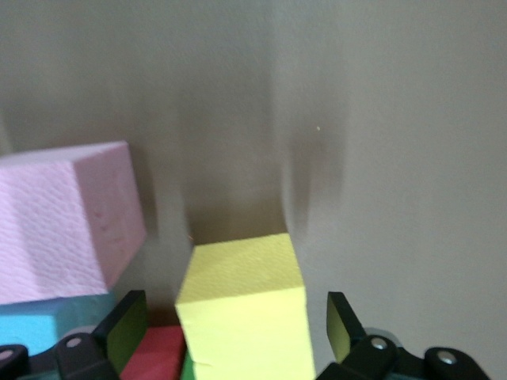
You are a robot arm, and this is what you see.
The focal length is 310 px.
gripper tip distance to the light blue block at column 36, row 324 (millimetres): 94
L/R of the pink block at column 73, row 231 w.r.t. gripper: left
fingertips to the yellow block at column 242, row 301 (millimetres): 36
required vertical TCP shift to the pink block at column 73, row 231, wrist frame (millimetres): 50 up
